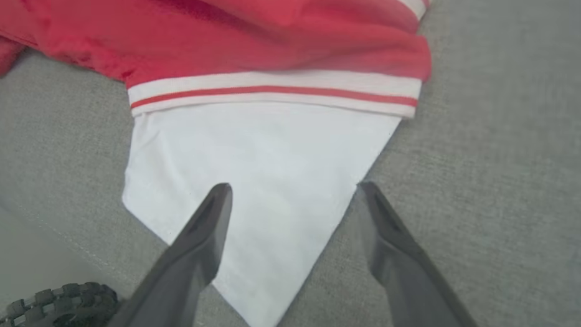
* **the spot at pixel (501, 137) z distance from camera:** 5 inches
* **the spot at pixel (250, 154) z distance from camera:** 6 inches
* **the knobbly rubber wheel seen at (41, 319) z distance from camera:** 15 inches
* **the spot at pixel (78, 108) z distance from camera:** 8 inches
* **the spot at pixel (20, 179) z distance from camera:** 9 inches
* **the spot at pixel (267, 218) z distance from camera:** 5 inches
